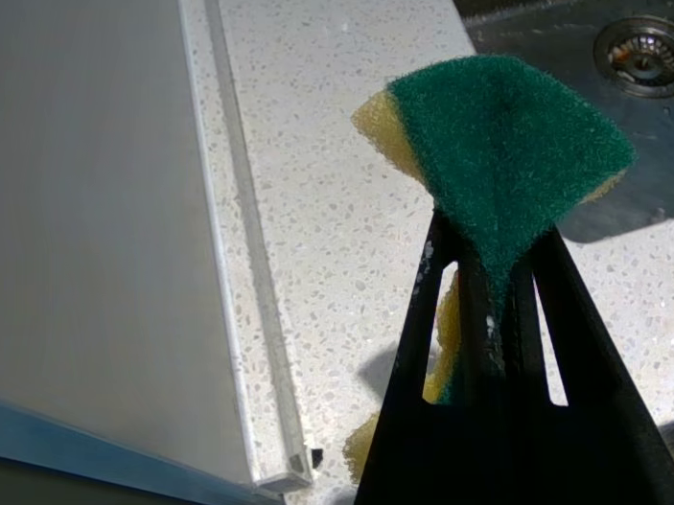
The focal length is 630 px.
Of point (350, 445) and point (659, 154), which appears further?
point (659, 154)

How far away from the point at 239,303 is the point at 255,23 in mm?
174

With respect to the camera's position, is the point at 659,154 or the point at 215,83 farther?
the point at 659,154

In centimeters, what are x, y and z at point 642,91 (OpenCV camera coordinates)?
(31.3, -16.6, 60.0)

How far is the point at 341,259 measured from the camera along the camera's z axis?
1.019ft

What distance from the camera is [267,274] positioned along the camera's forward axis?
311 millimetres

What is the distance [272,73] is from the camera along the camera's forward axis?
0.358 m

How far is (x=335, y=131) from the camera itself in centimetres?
34.0

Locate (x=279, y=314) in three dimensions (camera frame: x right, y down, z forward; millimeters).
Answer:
(-26, 29, 303)

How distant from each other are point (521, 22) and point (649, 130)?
0.188m

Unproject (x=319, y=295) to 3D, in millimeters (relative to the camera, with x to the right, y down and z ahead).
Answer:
(-7, 21, 305)

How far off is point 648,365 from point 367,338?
0.431ft

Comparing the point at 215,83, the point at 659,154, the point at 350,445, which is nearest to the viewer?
the point at 350,445

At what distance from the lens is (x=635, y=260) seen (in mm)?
295

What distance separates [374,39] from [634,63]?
0.392 m

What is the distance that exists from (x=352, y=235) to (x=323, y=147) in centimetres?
5.4

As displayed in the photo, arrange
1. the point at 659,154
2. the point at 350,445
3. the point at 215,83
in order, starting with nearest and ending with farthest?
1. the point at 350,445
2. the point at 215,83
3. the point at 659,154

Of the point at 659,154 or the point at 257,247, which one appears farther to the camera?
the point at 659,154

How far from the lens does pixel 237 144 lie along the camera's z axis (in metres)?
0.341

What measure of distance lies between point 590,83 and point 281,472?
0.523 metres

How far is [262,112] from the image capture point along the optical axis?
0.348 metres

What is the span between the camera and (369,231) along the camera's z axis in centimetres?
31.4

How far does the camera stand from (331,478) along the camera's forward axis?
274 millimetres
